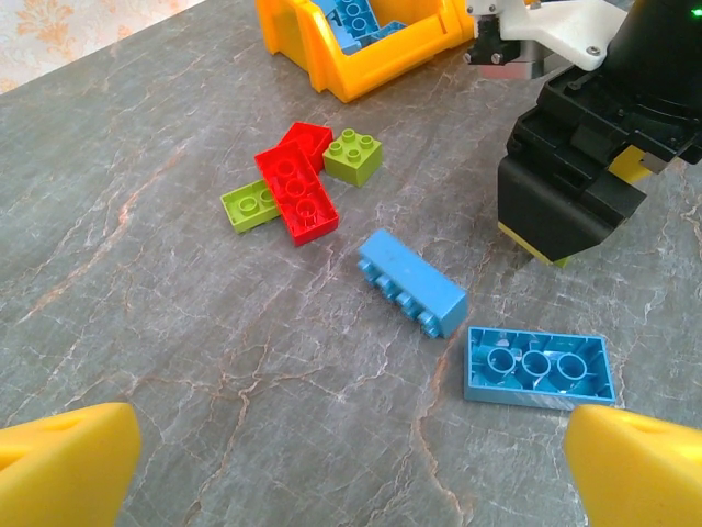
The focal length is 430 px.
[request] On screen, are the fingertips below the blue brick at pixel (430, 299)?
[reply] Yes.
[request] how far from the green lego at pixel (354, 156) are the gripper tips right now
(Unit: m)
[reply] Approx. 0.239 m.
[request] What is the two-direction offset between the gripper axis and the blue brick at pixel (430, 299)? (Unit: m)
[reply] Right 0.040 m, down 0.039 m.
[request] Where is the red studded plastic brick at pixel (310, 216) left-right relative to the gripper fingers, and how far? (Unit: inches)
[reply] Left 1.0 in.
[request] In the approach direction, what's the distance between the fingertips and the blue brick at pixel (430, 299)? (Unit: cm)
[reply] Approx. 12.1 cm.
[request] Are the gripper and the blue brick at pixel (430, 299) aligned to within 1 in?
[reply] No.
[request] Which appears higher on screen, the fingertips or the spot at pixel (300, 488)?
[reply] The fingertips.
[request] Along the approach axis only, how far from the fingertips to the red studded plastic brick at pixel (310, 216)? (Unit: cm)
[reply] Approx. 18.9 cm.
